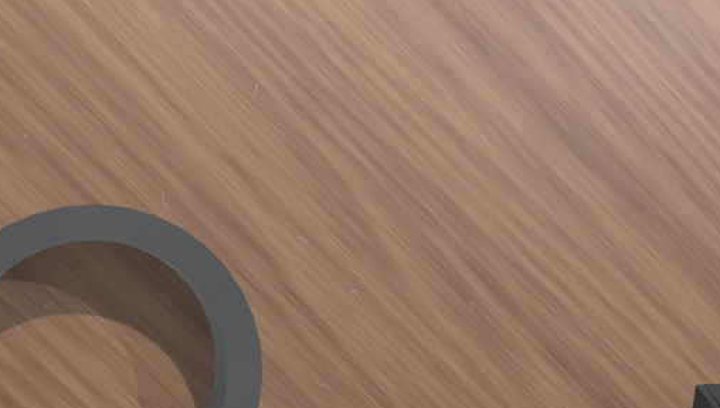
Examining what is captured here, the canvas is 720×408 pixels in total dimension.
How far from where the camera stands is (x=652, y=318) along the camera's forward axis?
1.115 feet

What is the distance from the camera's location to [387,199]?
12.31 inches

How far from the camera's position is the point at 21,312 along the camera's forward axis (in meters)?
0.28

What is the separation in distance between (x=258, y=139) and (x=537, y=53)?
0.10 m

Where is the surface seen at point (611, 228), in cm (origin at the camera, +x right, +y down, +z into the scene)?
(8.8, 0.9, 33.6)

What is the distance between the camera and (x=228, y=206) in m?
0.30

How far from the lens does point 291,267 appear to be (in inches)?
11.90

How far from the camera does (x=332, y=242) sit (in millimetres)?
307

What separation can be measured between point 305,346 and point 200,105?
83 millimetres

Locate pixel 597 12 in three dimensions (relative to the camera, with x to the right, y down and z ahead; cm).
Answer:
(8.4, -6.8, 33.8)

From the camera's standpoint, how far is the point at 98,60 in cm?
28.7

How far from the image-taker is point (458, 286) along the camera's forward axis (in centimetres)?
31.9

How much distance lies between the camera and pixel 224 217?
0.30 metres

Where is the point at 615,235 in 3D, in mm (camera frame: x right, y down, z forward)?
(89, 11, 337)
